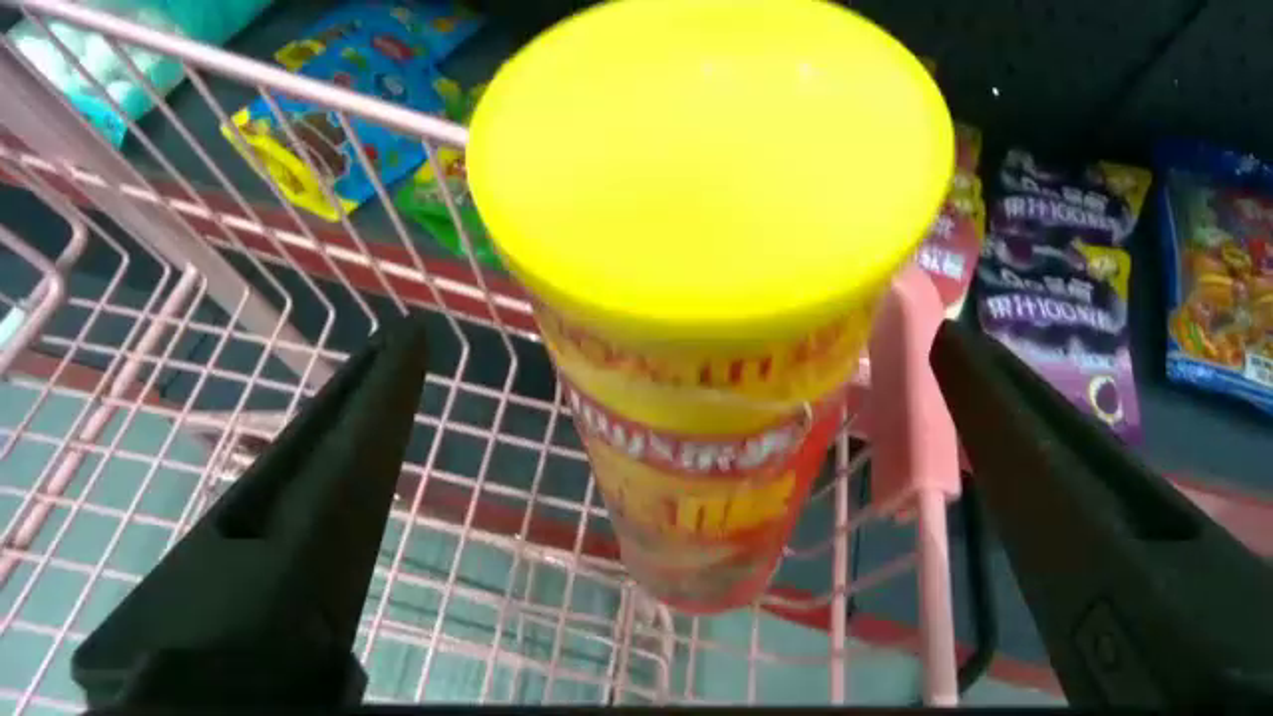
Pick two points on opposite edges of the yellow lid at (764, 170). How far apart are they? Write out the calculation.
Real size ≈ 6.8 cm
Opposite edges: (468, 170), (949, 170)
Size in pixels = 949 - 468 = 481 px
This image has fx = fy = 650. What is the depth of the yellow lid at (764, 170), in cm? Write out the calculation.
Distance from the camera = focal length × real size / size in pixels = 650 × 6.8 / 481 = 9.2 cm
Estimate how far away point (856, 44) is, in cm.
9.6
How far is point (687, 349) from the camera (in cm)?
8.7
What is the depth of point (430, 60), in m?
0.519
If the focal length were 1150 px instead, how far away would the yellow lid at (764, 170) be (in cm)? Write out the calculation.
Distance from the camera = focal length × real size / size in pixels = 1150 × 6.8 / 481 = 16.3 cm
